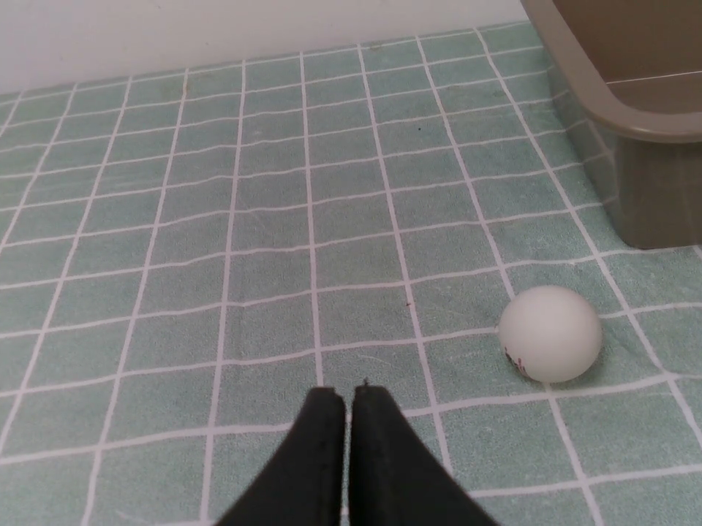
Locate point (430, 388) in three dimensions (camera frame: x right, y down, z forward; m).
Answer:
(0.034, 0.054, 0.284)

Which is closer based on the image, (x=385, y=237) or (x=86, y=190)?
(x=385, y=237)

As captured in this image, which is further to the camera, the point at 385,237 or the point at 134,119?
the point at 134,119

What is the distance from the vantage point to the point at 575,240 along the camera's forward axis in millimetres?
344

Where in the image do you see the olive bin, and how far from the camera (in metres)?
(666,131), 0.254 metres

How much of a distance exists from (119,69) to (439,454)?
0.441 m

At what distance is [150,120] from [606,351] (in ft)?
1.183

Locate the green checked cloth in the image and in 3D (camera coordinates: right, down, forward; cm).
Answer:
(154, 218), at (-11.9, -2.7, 39.7)

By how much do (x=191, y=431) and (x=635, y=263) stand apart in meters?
0.223

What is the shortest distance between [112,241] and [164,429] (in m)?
0.146

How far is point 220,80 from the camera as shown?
1.732 ft

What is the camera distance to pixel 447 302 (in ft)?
1.052

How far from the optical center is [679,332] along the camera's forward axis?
0.292 meters

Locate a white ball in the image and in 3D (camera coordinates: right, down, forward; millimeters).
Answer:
(550,332), at (78, 27, 260)

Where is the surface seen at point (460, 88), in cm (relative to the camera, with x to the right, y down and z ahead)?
(7.8, -12.6, 47.8)

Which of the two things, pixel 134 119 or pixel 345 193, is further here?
pixel 134 119

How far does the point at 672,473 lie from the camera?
24.4cm

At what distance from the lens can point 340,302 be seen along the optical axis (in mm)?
328

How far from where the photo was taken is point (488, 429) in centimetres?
26.5

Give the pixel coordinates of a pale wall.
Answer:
(154, 36)

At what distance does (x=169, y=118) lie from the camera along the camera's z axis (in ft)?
1.610
